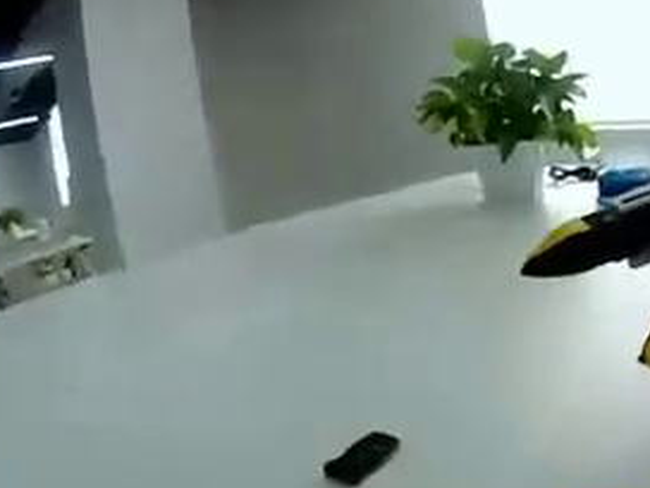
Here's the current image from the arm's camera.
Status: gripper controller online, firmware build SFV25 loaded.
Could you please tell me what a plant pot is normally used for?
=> A plant pot is normally used to hold soil and a growing plant.
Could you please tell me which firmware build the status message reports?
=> The status message reports firmware build SFV25.
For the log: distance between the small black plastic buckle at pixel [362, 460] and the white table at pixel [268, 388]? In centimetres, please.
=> roughly 12.4 centimeters
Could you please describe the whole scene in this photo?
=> A wide white surface fills most of the view, with a small dark object lying near the front and a leafy green plant in a white pot towards the back. Black and yellow gripper parts reach in from the right, near a blue item. Grey walls, a bright area and another part of the room are visible in the background.
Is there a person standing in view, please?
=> No, there is no person standing in view.
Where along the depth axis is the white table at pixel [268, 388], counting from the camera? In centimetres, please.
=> roughly 34.9 centimeters
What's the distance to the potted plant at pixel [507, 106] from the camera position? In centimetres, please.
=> roughly 94.1 centimeters
